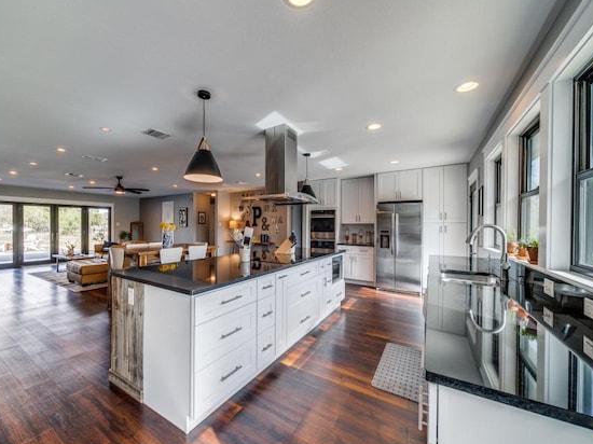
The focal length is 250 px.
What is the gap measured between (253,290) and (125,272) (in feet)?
3.47

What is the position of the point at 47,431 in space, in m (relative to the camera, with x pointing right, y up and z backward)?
(-1.60, -1.35, -1.45)

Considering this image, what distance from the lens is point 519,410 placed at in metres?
0.64

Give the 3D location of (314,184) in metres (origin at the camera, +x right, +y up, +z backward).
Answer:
(0.40, 0.90, -6.32)

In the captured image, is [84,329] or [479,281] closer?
[479,281]

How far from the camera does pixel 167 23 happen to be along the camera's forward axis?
147 centimetres

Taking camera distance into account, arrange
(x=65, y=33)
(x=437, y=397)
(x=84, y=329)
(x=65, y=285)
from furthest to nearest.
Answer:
1. (x=65, y=285)
2. (x=84, y=329)
3. (x=65, y=33)
4. (x=437, y=397)

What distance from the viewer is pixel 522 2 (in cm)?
147

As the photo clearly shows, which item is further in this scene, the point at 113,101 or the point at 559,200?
the point at 113,101

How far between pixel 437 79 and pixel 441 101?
456 millimetres

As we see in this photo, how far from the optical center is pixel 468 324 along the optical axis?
1094 millimetres

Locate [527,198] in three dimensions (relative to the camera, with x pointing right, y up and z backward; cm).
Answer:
(206, 20, -241)

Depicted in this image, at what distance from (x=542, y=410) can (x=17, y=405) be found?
2929mm

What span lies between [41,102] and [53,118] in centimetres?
39

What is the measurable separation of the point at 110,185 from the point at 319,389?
794 cm

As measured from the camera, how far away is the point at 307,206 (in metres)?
6.28

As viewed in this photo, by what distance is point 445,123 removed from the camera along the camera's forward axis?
3052mm

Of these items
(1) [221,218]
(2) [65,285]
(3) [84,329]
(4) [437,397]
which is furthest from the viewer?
(1) [221,218]

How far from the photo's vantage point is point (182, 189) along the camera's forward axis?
26.0 ft

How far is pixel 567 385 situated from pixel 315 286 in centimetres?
258

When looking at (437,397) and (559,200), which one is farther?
(559,200)

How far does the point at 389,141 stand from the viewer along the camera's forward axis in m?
3.64

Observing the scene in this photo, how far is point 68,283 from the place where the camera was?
5118mm
